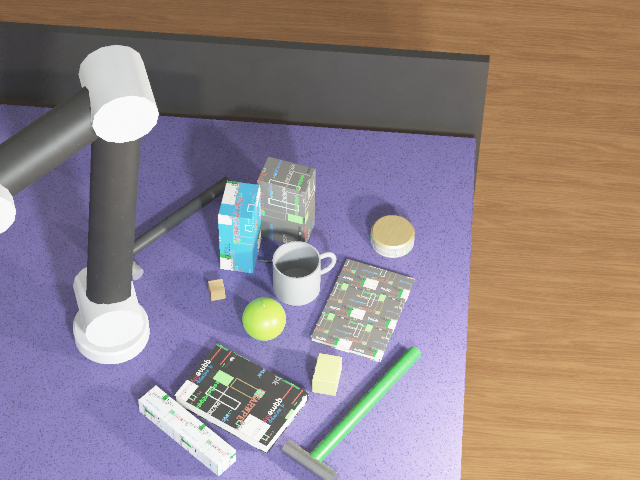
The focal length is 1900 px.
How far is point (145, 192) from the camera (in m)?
3.762
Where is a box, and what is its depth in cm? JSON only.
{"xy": [287, 200], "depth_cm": 358.3}
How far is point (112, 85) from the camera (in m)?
2.994
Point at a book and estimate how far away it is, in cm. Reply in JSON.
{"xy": [362, 310], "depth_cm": 357.3}
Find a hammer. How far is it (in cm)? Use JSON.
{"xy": [176, 220], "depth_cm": 369.1}
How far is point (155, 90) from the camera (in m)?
3.860
